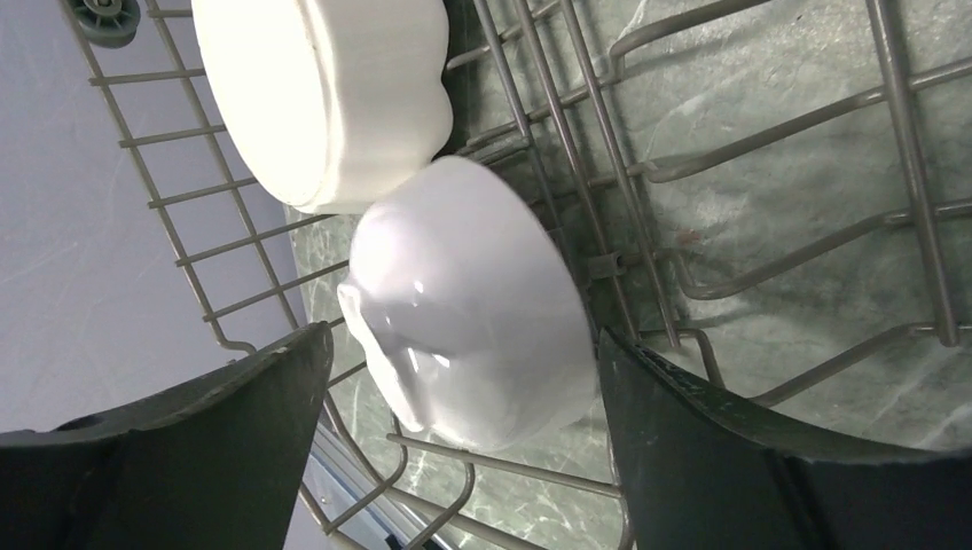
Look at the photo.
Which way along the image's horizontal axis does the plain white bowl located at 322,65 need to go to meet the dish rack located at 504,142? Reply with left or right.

right

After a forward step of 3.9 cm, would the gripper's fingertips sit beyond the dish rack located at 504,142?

no

